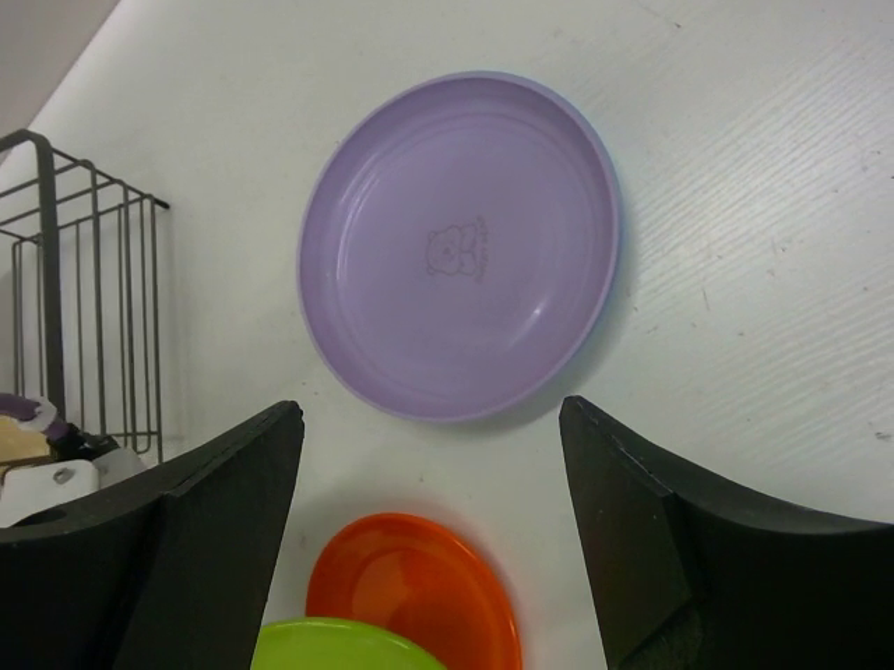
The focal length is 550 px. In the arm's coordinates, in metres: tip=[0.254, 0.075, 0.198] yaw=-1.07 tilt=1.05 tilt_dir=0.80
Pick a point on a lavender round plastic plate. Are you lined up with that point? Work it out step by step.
Lavender round plastic plate: at (457, 257)
Spot straight below the gripper: (589, 400)
Error right in the image ≈ -0.071 m
Error up in the image ≈ 0.085 m
Image right, in the arm's axes = (cos(yaw), sin(yaw)) = (cos(-1.07), sin(-1.07)) = (0.480, -0.877)
Image up, in the arm's axes = (-sin(yaw), cos(yaw)) = (0.877, 0.480)
Move = error right × image right + error up × image up = -0.071 × (0.480, -0.877) + 0.085 × (0.877, 0.480) = (0.040, 0.103) m
New position = tip + move = (0.254, 0.075) + (0.040, 0.103) = (0.294, 0.178) m
Length of the move = √(0.040² + 0.103²) = 0.110 m
Lined up (within 0.02 m)? 0.110 ≥ 0.02, so no
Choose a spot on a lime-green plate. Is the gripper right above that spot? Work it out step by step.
Lime-green plate: at (302, 642)
Spot straight below the gripper: (589, 400)
Error right in the image ≈ -0.130 m
Error up in the image ≈ -0.120 m
Image right, in the arm's axes = (cos(yaw), sin(yaw)) = (cos(-1.07), sin(-1.07)) = (0.480, -0.877)
Image up, in the arm's axes = (-sin(yaw), cos(yaw)) = (0.877, 0.480)
Move = error right × image right + error up × image up = -0.130 × (0.480, -0.877) + (-0.120) × (0.877, 0.480) = (-0.168, 0.056) m
New position = tip + move = (0.254, 0.075) + (-0.168, 0.056) = (0.086, 0.131) m
Length of the move = √((-0.168)² + 0.056²) = 0.177 m
Lined up (within 0.02 m)? 0.177 ≥ 0.02, so no
